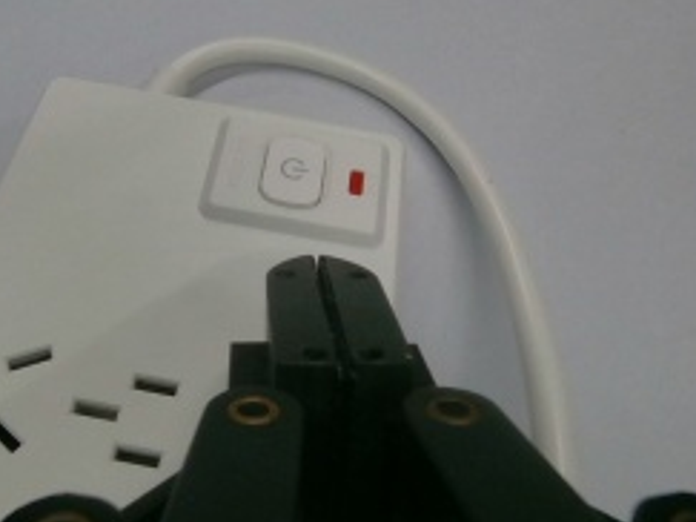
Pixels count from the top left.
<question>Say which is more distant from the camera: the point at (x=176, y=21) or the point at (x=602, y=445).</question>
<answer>the point at (x=176, y=21)</answer>
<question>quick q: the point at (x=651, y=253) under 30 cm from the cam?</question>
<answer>yes</answer>
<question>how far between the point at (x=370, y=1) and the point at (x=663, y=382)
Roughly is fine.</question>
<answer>14 cm</answer>
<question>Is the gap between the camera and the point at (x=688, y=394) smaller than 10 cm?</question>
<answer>no</answer>
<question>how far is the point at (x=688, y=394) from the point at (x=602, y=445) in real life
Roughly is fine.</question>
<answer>3 cm</answer>
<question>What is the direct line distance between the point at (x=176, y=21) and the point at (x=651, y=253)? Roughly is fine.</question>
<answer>15 cm</answer>
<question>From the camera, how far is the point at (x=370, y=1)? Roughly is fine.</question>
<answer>21 cm</answer>
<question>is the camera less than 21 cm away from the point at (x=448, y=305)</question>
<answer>yes</answer>
